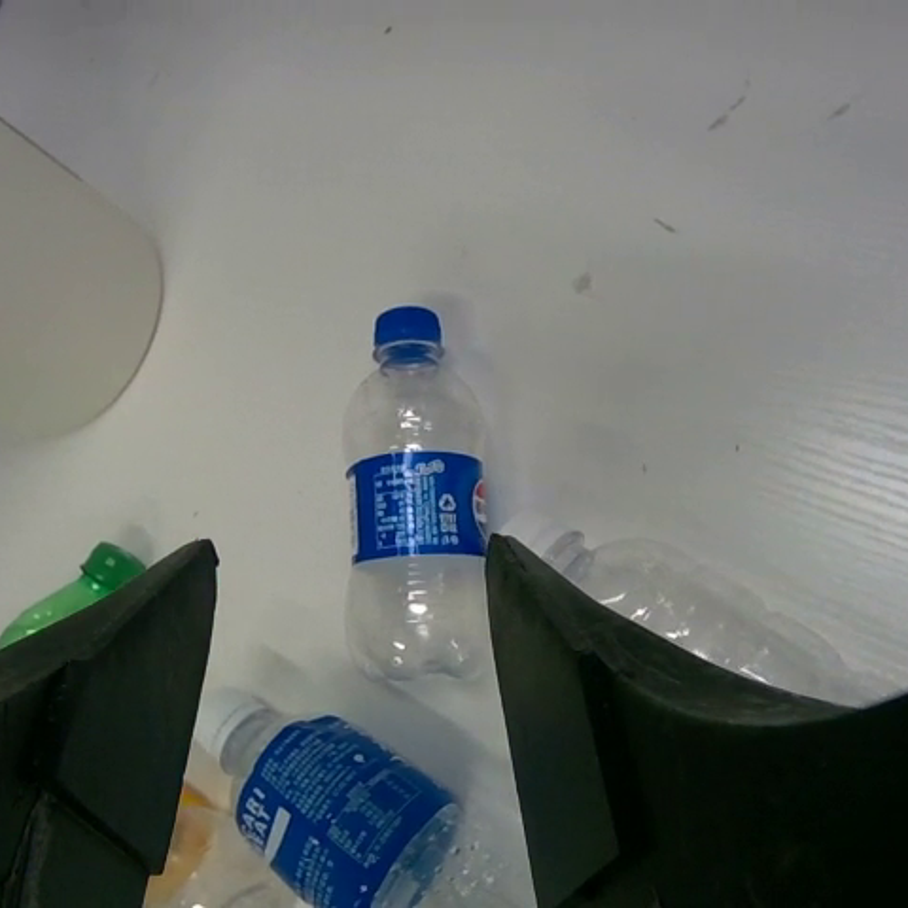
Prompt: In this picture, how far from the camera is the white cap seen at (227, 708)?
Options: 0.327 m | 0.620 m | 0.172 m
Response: 0.327 m

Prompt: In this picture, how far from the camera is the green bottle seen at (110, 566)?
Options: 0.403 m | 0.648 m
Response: 0.403 m

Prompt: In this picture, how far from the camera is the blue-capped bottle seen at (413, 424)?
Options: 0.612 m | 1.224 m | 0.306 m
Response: 0.306 m

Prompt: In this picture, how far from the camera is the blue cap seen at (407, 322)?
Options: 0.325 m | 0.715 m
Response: 0.325 m

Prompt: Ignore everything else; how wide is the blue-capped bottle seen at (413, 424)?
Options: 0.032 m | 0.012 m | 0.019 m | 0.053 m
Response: 0.053 m

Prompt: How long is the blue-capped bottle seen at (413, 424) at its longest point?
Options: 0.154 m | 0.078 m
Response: 0.154 m

